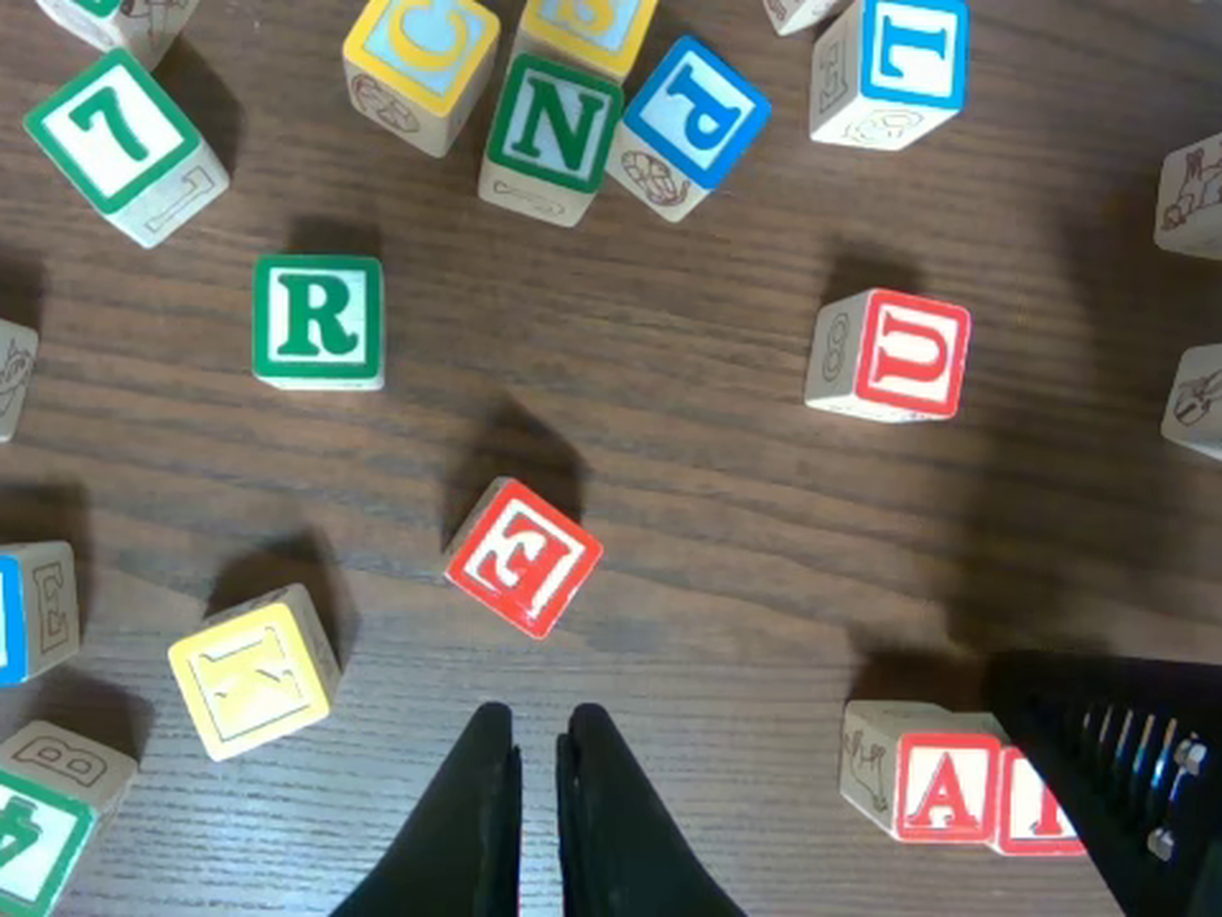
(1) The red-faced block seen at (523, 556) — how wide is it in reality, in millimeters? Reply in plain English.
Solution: A grasp on the red-faced block seen at (523, 556) requires a jaw opening of about 32 millimeters.
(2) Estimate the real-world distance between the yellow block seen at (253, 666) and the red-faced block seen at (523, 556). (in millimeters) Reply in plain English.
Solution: The vector from the yellow block seen at (253, 666) to the red-faced block seen at (523, 556) has a length of 69 millimeters.
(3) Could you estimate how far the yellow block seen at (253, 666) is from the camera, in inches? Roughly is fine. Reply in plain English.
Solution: The camera is separated from the yellow block seen at (253, 666) by 8 inches.
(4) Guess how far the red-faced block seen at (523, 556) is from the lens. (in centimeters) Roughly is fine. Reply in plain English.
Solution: The range from the camera to the red-faced block seen at (523, 556) is 20 centimeters.
